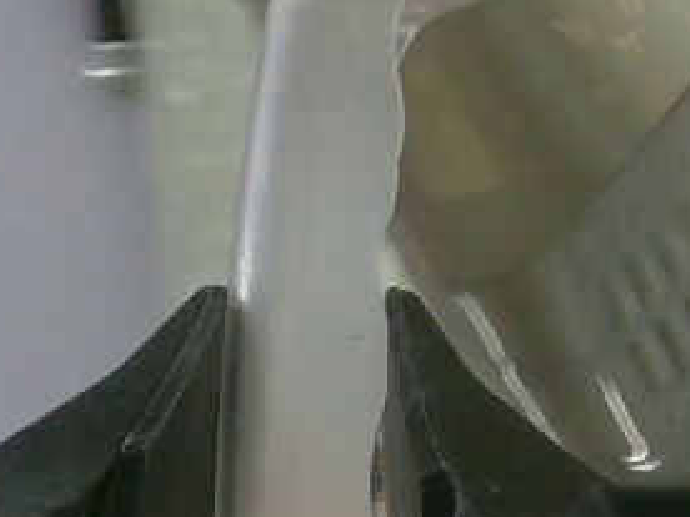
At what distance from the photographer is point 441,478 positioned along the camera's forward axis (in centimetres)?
8.1

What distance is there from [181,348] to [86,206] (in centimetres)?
72.5

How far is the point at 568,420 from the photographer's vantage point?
212 mm

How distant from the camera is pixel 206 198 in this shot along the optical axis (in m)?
0.674

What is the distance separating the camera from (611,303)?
0.204 metres

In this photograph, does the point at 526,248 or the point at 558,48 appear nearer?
the point at 526,248

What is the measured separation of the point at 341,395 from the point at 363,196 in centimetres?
2.9

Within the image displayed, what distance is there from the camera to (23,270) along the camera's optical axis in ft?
2.624

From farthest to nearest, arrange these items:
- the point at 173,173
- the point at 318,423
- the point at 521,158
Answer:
the point at 173,173 → the point at 521,158 → the point at 318,423

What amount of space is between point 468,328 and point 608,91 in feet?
0.330

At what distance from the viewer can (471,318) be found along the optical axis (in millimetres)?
231

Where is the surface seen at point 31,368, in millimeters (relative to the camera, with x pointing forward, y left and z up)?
(818, 259, -90)

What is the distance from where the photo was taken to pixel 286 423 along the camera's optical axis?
129 mm

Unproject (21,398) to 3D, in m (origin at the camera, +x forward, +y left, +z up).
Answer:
(0.818, 0.267, -0.115)

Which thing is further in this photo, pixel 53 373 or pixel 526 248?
pixel 53 373

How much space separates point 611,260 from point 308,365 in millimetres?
94

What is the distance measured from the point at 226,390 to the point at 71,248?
2.348 feet

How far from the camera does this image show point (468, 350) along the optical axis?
0.233 m

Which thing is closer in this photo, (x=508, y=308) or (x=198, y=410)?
(x=198, y=410)

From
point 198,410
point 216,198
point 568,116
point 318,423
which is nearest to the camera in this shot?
point 198,410

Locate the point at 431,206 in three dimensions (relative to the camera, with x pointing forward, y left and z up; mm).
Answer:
(248, -22, 13)

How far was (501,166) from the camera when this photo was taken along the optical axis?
273 millimetres

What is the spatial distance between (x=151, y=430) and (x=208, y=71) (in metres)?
0.557
